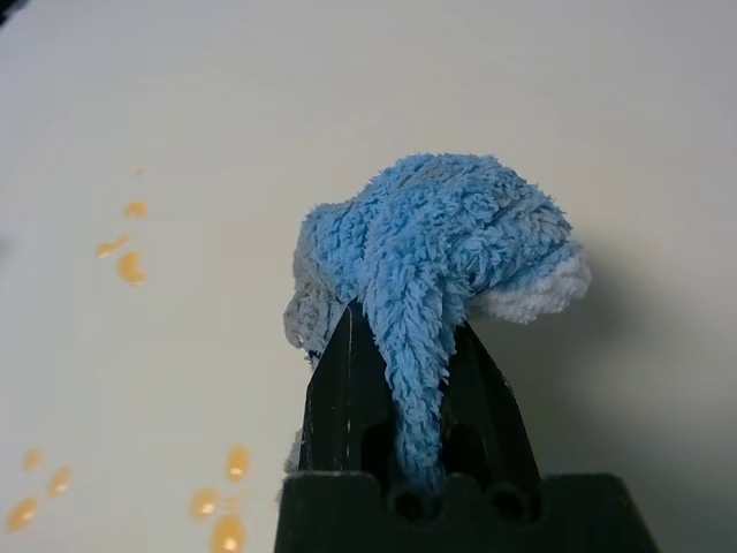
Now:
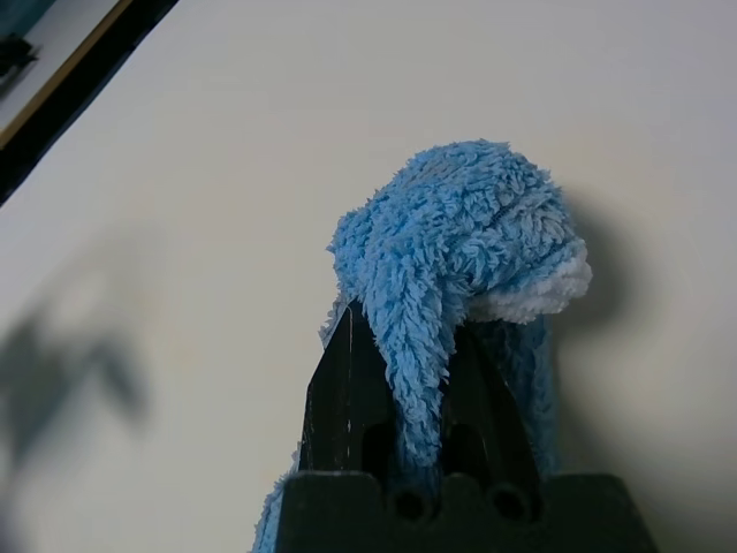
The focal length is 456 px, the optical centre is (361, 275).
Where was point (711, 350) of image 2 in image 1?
[192, 167]
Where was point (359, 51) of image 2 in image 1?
[83, 86]
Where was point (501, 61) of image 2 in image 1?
[147, 83]
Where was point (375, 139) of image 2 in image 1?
[89, 129]
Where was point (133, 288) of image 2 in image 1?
out of view
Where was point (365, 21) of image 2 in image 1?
[87, 69]
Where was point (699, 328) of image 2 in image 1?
[190, 162]
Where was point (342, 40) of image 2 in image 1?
[73, 81]
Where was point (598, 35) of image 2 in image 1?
[183, 68]
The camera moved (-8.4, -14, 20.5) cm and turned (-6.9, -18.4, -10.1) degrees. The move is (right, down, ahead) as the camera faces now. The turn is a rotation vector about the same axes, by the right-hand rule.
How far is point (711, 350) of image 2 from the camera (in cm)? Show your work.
Match in image 1: (192, 167)
Lens distortion: small
Corrected for the turn = (192, 167) rotated by (6.9, 18.4, 10.1) degrees = (367, 100)
Disparity in x = 367 - 711 = -344 px
Pixels from centre = 367 - 361 = 6 px
Depth = (focal length · move right - pixels from centre · move ahead) / disparity = (456 · (-8.4) - 6 · 20.5) / (-344) = (-3830.4 - 123) / (-344) = -3953.4 / (-344) = 11.5 cm
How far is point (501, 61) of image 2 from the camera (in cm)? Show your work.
Match in image 1: (147, 83)
Lens distortion: small
Corrected for the turn = (147, 83) rotated by (6.9, 18.4, 10.1) degrees = (339, 12)
Disparity in x = 339 - 501 = -162 px
Pixels from centre = 339 - 361 = -22 px
Depth = (focal length · move right - pixels from centre · move ahead) / disparity = (456 · (-8.4) - (-22) · 20.5) / (-162) = (-3830.4 - (-451)) / (-162) = -3379.4 / (-162) = 20.9 cm
